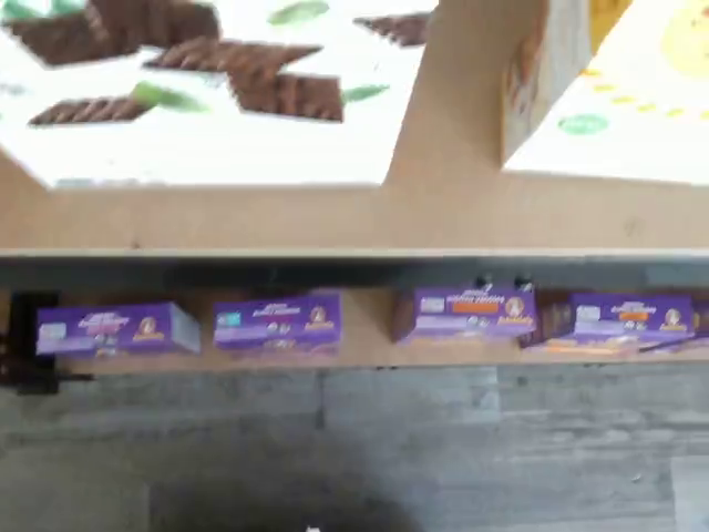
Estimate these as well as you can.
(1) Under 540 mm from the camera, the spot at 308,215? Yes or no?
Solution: yes
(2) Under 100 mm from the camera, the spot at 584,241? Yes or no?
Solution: no
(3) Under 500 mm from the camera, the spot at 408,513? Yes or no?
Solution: no
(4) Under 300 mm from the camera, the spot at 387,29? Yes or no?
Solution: yes
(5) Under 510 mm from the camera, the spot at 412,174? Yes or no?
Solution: yes
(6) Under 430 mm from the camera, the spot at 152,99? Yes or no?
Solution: yes
